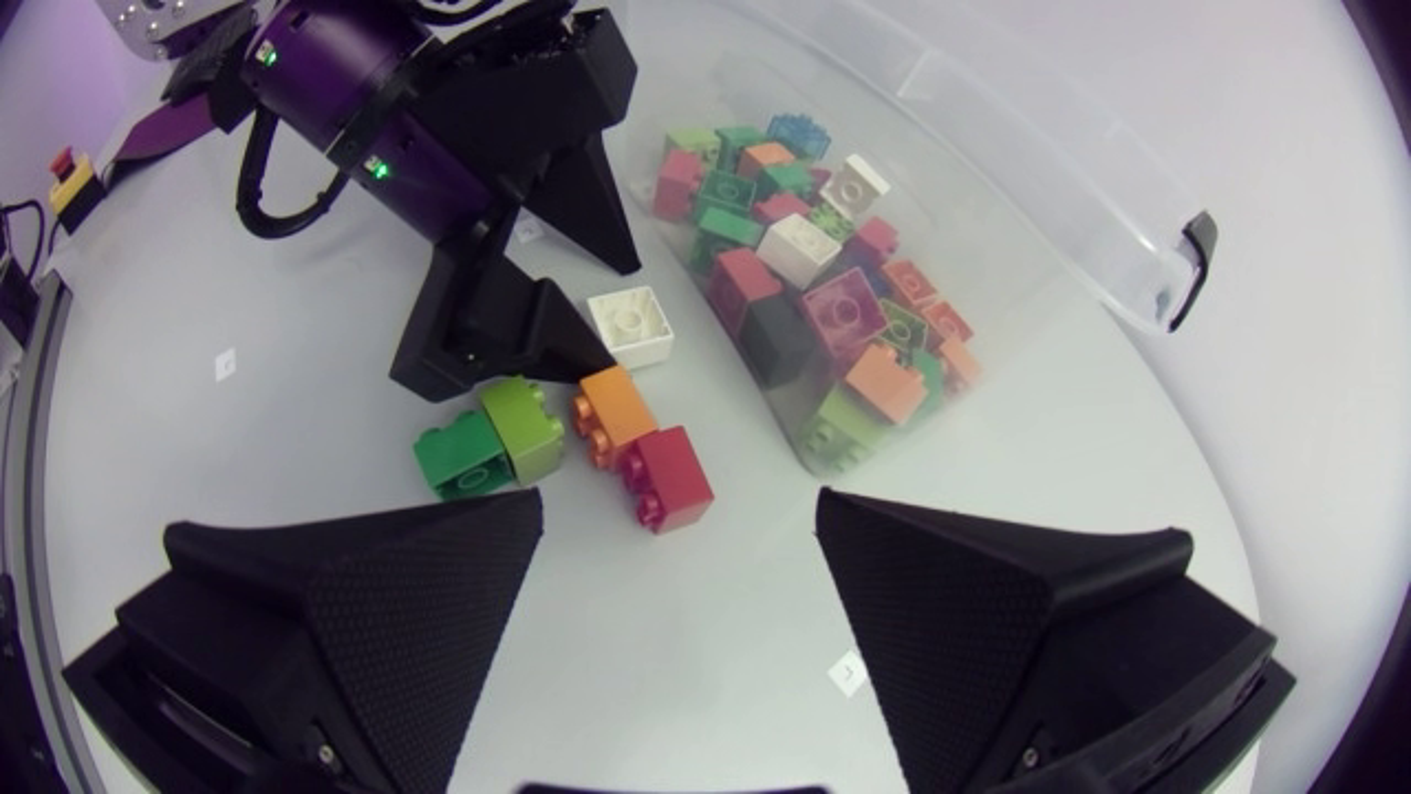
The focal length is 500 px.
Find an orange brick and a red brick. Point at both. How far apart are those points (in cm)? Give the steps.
Orange brick: pixel (614, 413), depth ≈ 18.9 cm
Red brick: pixel (669, 477), depth ≈ 17.8 cm
Gap across the image ≈ 3.1 cm
Depth gap = 18.9 - 17.8 = 1.1 cm
Distance = sqrt(gap across the image^2 + depth gap^2) = sqrt(3.1^2 + 1.1^2) = 3.3 cm
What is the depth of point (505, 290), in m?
0.151
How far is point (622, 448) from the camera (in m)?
0.185
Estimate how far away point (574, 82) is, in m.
0.116
